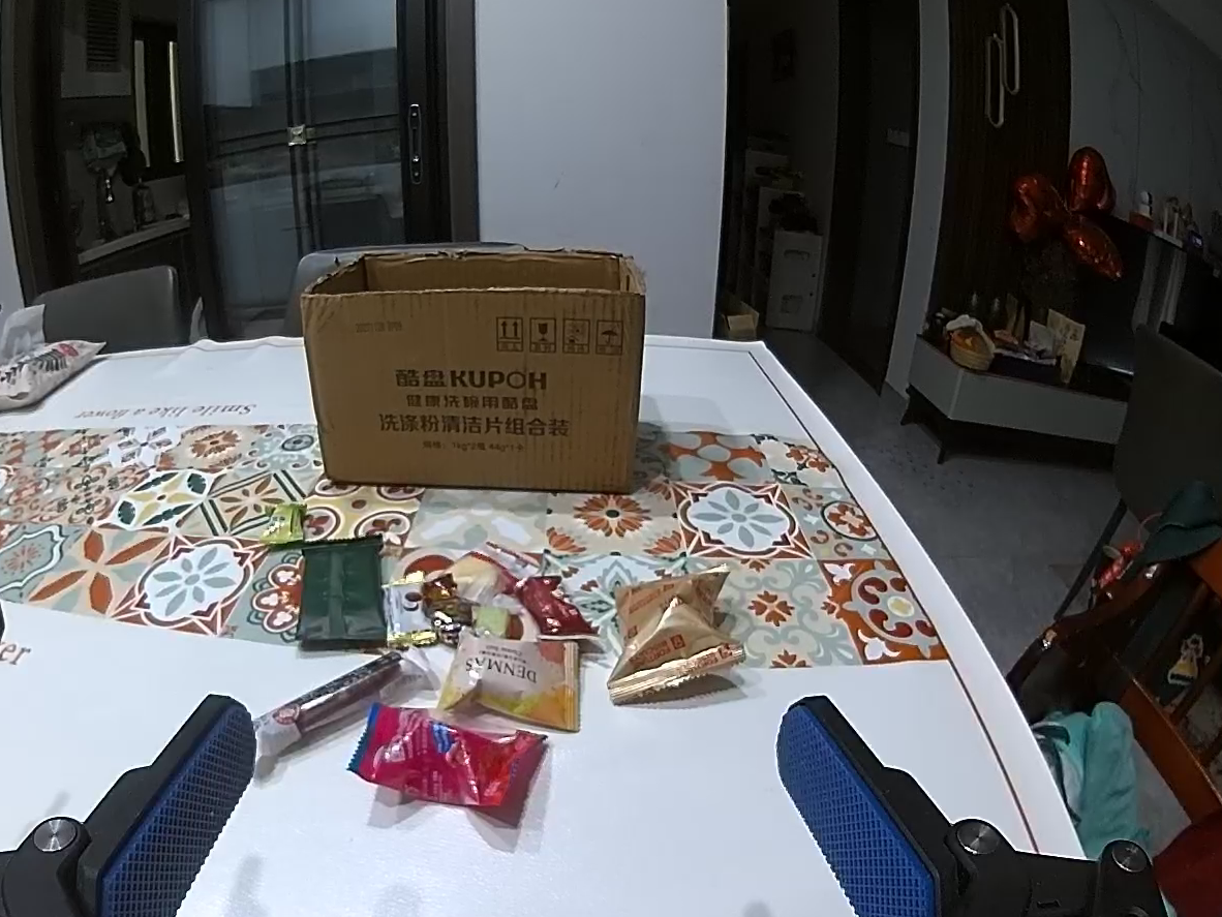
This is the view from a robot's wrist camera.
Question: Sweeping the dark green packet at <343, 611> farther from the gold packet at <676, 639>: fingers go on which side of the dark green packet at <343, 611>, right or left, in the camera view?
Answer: right

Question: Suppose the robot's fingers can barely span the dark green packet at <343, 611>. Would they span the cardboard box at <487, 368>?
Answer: no

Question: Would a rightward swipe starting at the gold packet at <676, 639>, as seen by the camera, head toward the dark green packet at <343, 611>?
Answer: no

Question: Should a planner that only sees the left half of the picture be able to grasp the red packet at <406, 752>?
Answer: yes

